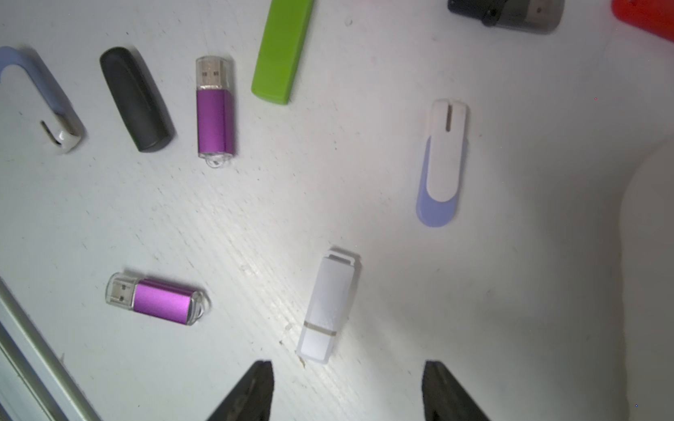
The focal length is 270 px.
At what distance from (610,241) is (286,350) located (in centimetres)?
17.6

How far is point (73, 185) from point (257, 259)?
11.2 centimetres

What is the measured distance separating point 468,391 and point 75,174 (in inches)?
9.53

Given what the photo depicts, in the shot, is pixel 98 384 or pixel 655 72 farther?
pixel 98 384

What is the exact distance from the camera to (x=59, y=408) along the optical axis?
0.513ft

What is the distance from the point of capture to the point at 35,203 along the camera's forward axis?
0.514 ft

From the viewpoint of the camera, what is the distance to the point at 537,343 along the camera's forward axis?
137 millimetres

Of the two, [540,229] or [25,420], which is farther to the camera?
[25,420]

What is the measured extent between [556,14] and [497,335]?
0.497 ft

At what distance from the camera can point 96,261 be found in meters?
0.154

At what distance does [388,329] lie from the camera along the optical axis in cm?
14.3

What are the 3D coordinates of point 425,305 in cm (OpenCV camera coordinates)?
(4.7, 4.7, 14.2)

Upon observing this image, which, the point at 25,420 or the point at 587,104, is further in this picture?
the point at 25,420

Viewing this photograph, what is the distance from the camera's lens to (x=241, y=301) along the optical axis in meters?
0.149

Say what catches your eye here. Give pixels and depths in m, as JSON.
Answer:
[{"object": "white capped flash drive", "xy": [329, 305], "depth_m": 0.143}]

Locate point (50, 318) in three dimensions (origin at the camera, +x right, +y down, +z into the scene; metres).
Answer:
(-0.164, 0.058, 0.156)

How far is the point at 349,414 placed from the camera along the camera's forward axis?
145 millimetres

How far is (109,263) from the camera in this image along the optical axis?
0.154 m
